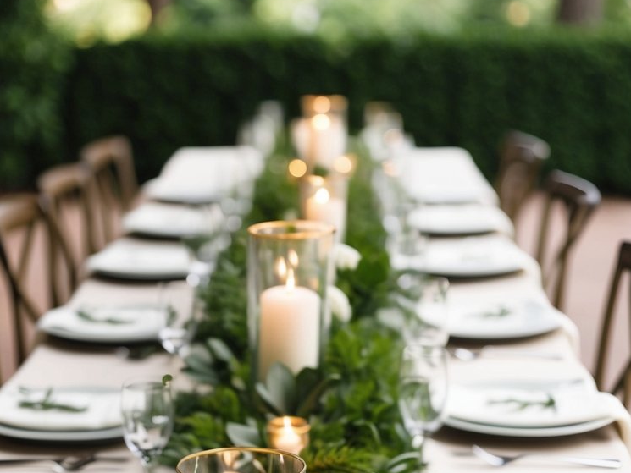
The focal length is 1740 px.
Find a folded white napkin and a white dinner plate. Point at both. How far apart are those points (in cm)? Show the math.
Folded white napkin: pixel (531, 403), depth ≈ 240.6 cm
White dinner plate: pixel (528, 430), depth ≈ 231.9 cm
Gap across the image ≈ 4.3 cm
Depth gap = 240.6 - 231.9 = 8.7 cm
Straight-line distance = √(gap across the image² + depth gap²) = √(4.3² + 8.7²) = 9.7 cm
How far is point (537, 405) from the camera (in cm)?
240.2
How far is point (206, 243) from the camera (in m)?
2.950
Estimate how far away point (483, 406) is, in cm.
241.2
